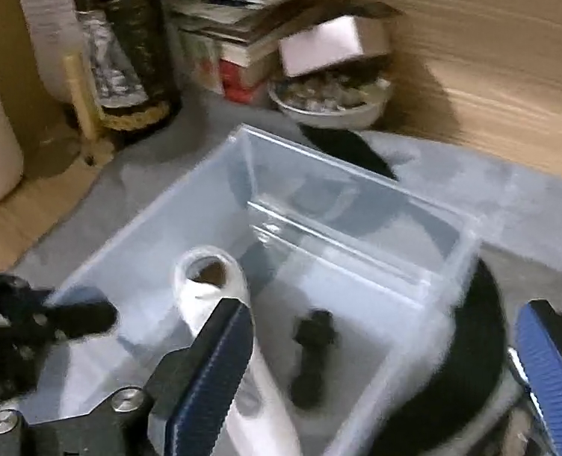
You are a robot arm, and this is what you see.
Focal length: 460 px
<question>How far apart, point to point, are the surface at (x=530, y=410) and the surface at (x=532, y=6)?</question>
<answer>About 299 mm.</answer>
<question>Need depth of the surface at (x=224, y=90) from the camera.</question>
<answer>About 397 mm.</answer>
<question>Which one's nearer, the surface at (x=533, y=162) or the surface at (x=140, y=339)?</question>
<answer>The surface at (x=140, y=339).</answer>
